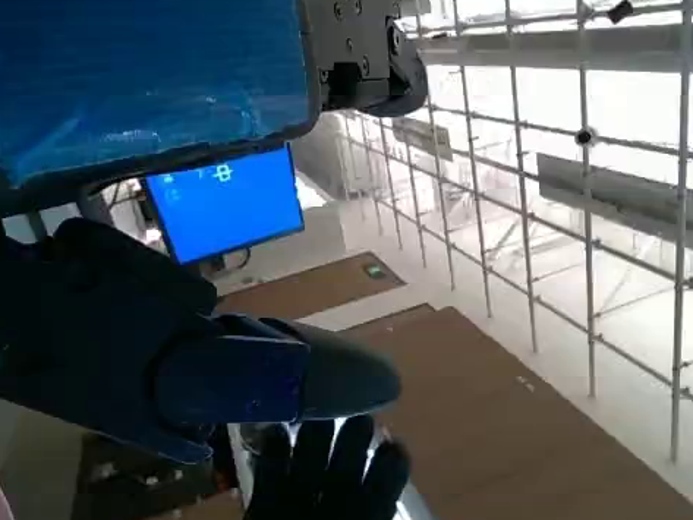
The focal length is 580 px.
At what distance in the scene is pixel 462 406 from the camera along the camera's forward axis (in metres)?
2.869

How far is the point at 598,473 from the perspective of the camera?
7.891 ft

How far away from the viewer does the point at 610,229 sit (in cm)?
314.2

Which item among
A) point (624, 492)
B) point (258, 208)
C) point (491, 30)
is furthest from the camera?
point (491, 30)

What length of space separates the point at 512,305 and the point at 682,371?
3.692ft

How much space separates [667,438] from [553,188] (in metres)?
1.451

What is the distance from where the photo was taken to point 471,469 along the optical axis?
97.95 inches

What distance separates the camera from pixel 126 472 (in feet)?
8.584

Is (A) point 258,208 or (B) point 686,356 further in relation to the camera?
(B) point 686,356

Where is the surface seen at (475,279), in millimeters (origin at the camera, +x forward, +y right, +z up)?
(4119, 908, -132)

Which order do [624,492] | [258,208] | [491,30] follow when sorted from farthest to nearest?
[491,30] → [624,492] → [258,208]

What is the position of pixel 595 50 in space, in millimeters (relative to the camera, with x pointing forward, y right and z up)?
(2668, 1154, 973)

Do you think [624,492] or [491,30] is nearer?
[624,492]

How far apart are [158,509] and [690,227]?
2650 mm

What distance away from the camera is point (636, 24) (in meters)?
2.462

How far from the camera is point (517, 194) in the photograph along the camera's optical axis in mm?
3757

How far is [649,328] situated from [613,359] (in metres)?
0.284

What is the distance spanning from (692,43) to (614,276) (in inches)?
52.76

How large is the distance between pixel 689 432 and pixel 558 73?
1870 millimetres

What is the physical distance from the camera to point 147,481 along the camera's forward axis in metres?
2.562

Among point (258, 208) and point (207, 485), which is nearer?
point (258, 208)

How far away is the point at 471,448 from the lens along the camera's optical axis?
2604 millimetres

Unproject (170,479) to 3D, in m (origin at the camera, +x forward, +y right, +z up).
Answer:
(2.563, -0.788, -0.983)
